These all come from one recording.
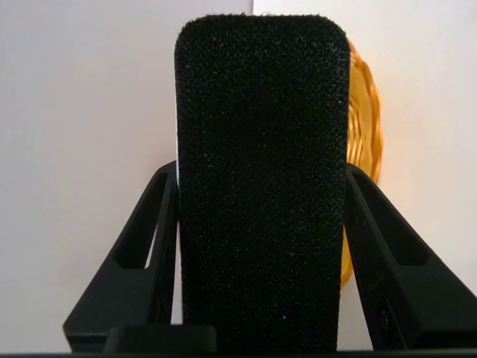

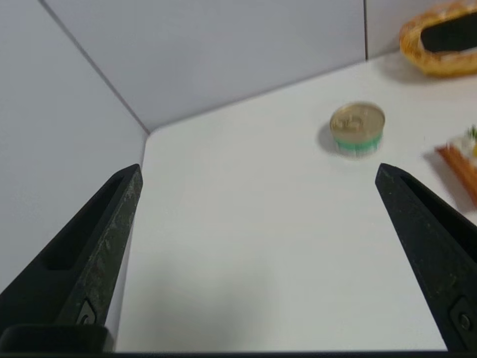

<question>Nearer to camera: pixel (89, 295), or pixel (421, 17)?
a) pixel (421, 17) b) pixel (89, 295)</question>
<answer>b</answer>
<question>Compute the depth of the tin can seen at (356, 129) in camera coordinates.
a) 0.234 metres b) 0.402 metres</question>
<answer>b</answer>
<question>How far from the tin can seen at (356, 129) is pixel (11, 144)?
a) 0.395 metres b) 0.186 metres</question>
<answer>a</answer>
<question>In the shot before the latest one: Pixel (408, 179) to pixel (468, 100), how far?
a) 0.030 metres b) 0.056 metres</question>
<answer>b</answer>
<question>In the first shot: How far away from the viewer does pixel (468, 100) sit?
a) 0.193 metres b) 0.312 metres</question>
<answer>a</answer>
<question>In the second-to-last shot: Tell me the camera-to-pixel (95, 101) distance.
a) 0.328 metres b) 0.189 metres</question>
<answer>a</answer>
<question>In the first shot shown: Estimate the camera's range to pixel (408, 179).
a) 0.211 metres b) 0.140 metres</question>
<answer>a</answer>
